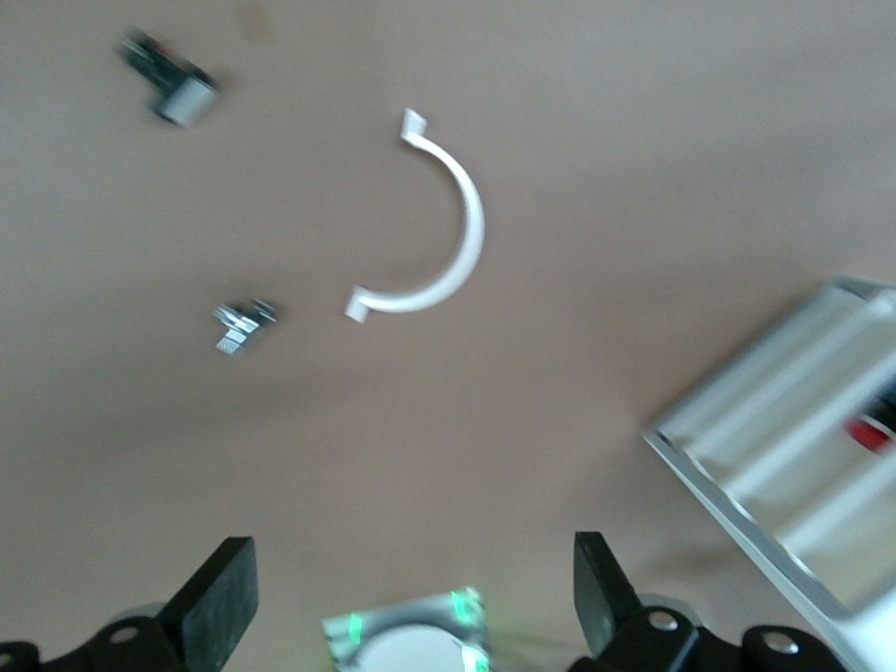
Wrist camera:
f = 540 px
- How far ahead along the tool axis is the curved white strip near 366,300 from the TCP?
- roughly 362 mm
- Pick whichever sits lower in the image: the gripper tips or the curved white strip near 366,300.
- the gripper tips
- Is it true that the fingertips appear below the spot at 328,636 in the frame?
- no
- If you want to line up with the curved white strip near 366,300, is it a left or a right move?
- left
